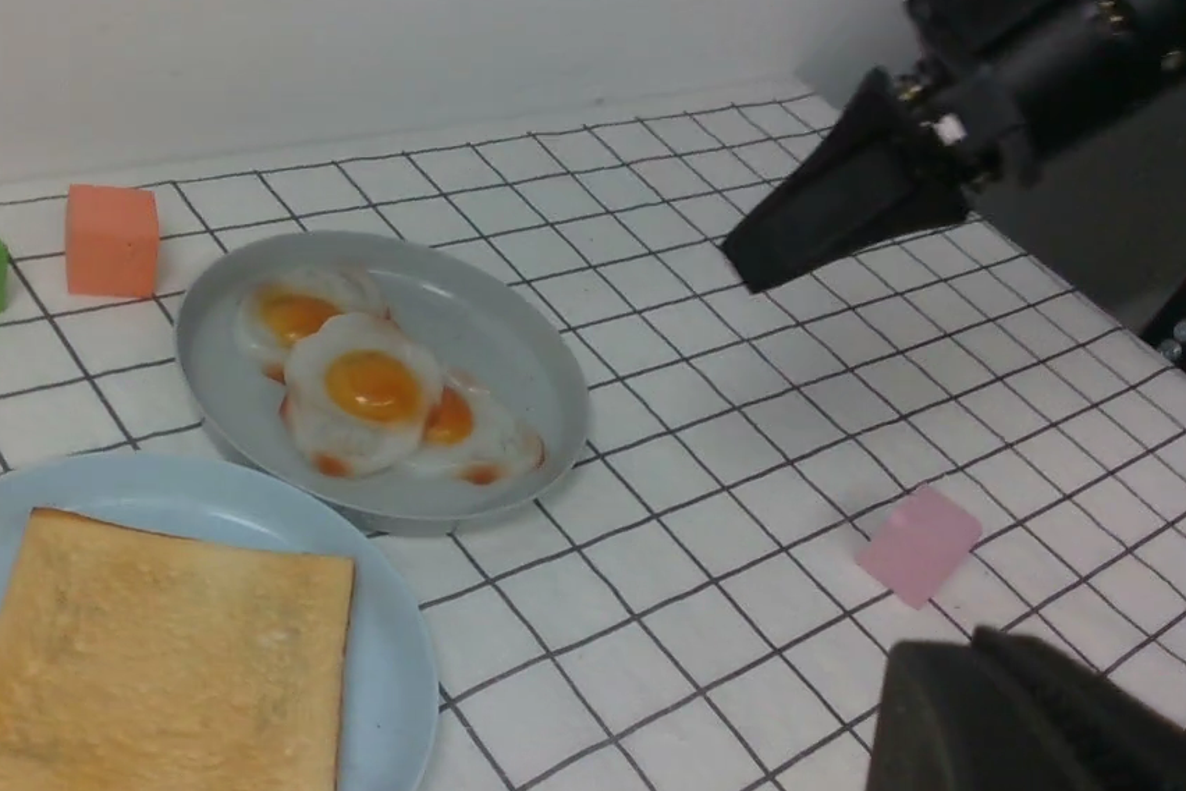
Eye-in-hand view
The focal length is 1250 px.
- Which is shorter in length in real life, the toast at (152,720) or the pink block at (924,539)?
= pink block
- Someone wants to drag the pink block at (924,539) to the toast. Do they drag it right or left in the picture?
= left
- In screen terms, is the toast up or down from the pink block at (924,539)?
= down
